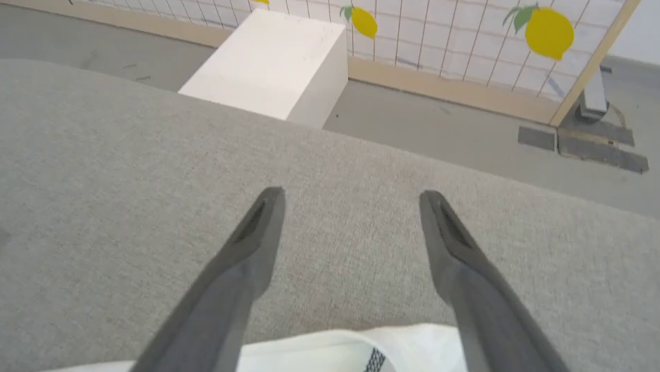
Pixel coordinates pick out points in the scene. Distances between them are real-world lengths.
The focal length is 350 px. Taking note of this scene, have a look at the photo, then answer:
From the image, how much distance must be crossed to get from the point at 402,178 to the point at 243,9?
2.313 ft

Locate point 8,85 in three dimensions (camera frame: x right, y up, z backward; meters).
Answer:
(-0.319, 0.099, -0.332)

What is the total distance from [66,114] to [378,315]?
0.305m

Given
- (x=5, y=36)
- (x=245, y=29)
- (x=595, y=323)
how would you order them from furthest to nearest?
(x=5, y=36)
(x=245, y=29)
(x=595, y=323)

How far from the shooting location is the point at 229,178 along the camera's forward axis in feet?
0.799

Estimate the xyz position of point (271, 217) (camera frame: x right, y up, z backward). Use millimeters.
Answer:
(-15, -8, -91)

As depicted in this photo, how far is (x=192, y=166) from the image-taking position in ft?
0.824

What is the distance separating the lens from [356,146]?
26.2cm

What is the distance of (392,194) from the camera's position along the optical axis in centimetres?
23.2

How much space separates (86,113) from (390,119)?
1.885 ft

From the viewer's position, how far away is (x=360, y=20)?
0.679m

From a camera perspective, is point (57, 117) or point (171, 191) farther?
point (57, 117)

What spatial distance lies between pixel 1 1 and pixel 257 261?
1.655 metres

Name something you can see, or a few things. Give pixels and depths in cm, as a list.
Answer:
- rigid white box (272, 64): 65.3 cm

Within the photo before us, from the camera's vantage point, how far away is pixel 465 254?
8.1cm

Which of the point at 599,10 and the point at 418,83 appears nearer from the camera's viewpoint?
the point at 599,10

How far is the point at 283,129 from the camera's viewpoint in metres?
0.274

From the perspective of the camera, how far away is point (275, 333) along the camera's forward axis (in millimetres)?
182
